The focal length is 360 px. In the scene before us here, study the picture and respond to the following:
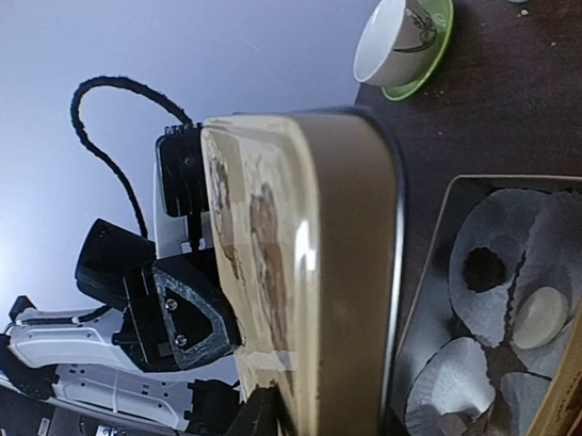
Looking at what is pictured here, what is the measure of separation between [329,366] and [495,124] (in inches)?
10.32

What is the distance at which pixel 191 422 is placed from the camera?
1.395ft

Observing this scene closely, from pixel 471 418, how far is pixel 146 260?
0.26 m

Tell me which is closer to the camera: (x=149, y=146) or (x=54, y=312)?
(x=54, y=312)

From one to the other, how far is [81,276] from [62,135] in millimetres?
414

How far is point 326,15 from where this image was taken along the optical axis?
591 millimetres

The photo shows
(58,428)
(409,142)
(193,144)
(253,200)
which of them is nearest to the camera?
(253,200)

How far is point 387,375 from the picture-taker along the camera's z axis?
64 mm

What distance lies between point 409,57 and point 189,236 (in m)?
0.27

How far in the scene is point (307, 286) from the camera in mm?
59

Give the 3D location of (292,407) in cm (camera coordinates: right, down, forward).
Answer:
(0.0, 4.0, 6.9)

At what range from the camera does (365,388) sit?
63mm

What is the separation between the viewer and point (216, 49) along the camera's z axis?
567 millimetres

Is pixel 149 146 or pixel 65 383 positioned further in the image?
pixel 149 146

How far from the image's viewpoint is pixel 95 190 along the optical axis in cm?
56.3

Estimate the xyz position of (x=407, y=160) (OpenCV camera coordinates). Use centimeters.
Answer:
(12.5, -6.2, 37.1)

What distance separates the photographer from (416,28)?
307 mm

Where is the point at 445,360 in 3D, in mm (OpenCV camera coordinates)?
(107, 101, 225)

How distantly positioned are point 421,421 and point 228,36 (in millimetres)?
610

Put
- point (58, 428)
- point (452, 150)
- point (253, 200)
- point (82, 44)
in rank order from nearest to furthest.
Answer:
point (253, 200) → point (452, 150) → point (82, 44) → point (58, 428)

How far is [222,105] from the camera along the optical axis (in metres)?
0.59

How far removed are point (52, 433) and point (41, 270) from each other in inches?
19.14

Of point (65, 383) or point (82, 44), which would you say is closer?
point (65, 383)
